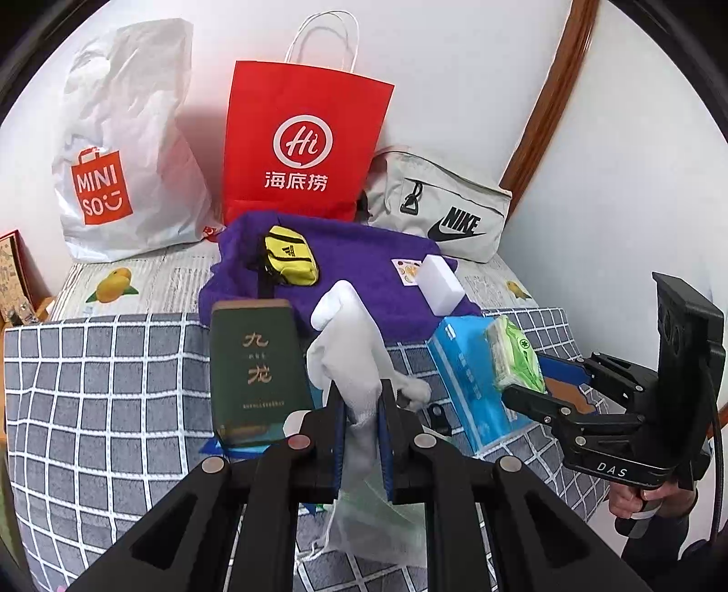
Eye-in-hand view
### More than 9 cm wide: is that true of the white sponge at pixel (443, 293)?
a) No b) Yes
a) No

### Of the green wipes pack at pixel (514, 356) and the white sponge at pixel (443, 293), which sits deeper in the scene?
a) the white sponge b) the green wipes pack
a) the white sponge

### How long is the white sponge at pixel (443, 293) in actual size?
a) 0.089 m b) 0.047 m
a) 0.089 m

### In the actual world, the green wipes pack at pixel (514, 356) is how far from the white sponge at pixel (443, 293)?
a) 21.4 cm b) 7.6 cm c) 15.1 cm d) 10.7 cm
a) 21.4 cm

